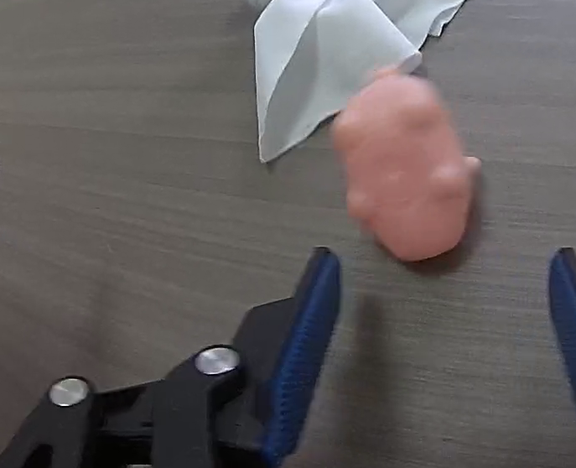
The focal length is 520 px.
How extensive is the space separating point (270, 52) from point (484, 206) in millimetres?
95

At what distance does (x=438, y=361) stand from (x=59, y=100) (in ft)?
0.789

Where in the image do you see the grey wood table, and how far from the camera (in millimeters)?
[106, 110], 240 millimeters

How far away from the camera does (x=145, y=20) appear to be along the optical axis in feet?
0.883

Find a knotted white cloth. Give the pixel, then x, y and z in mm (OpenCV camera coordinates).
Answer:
[332, 27], at (14, -73, 173)

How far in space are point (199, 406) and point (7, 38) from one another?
15.37 inches

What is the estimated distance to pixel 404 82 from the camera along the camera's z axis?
0.418ft

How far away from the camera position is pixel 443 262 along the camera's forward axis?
0.464 feet

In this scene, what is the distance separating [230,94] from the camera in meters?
0.209

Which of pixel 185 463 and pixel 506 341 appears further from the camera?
pixel 506 341

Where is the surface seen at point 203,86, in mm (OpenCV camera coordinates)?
(-39, -62, 219)

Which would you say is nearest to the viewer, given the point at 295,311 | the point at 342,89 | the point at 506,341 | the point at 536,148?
the point at 295,311

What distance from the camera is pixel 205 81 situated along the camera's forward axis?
21.9cm

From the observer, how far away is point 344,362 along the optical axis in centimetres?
14.0

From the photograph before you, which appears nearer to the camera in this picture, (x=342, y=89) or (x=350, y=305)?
(x=350, y=305)

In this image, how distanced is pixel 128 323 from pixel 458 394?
112mm

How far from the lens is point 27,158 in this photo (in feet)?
0.825

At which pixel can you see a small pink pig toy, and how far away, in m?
(408,173), 0.126 m

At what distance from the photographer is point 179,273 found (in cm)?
17.6

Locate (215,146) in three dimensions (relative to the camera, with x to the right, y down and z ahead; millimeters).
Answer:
(-29, -33, 197)
